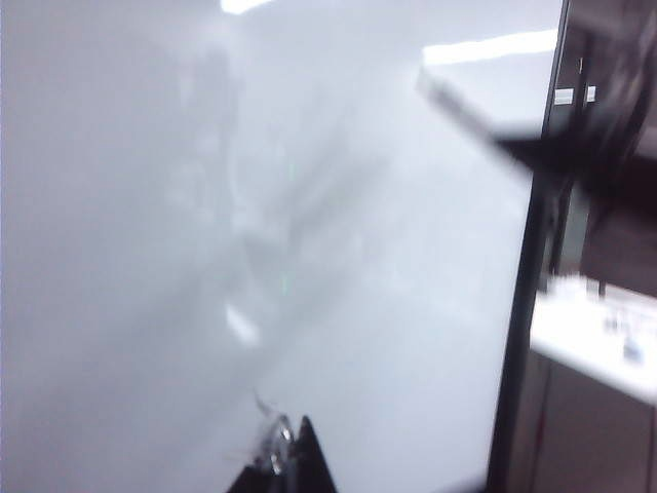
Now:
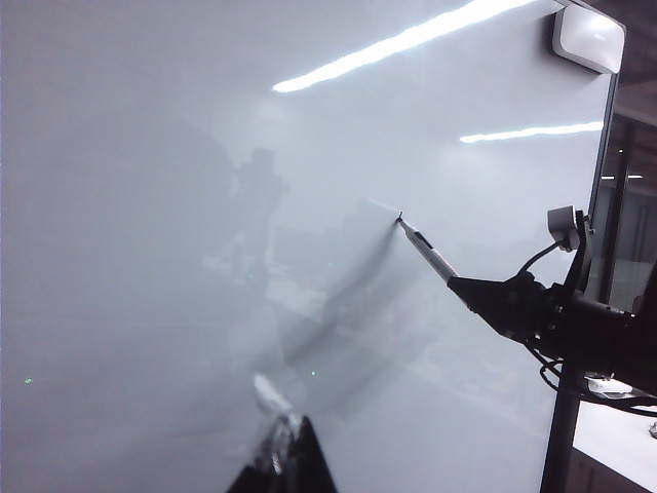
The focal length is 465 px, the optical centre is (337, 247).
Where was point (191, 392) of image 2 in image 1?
[155, 274]
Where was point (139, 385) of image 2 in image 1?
[98, 266]
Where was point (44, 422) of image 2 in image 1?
[1, 305]
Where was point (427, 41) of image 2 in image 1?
out of view
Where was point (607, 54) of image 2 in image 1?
out of view
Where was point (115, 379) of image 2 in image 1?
[72, 260]
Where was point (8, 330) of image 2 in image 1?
out of view
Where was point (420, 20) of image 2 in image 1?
out of view
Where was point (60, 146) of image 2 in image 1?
out of view
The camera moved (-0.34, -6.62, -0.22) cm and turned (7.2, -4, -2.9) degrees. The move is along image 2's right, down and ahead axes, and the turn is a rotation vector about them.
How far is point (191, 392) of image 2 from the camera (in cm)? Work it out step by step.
Match in image 1: (155, 274)
Lens distortion: small
Without the rotation = (155, 274) rotated by (-7.2, 4, 2.9) degrees = (187, 324)
Disparity in y = 324 − 392 = -68 px
Pixels from centre = 324 − 247 = 77 px
Depth = (focal length × move down − pixels from centre × move ahead) ÷ disparity = (465 × (-6.62) − 77 × (-0.22)) ÷ (-68) = (-3078.3 − (-16.94)) ÷ (-68) = -3061.36 ÷ (-68) = 45.0 cm
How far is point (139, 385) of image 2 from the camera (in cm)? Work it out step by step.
Match in image 1: (98, 266)
Lens distortion: small
Without the rotation = (98, 266) rotated by (-7.2, 4, 2.9) degrees = (133, 312)
Disparity in y = 312 − 385 = -73 px
Pixels from centre = 312 − 247 = 65 px
Depth = (focal length × move down − pixels from centre × move ahead) ÷ disparity = (465 × (-6.62) − 65 × (-0.22)) ÷ (-73) = (-3078.3 − (-14.3)) ÷ (-73) = -3064 ÷ (-73) = 42.0 cm
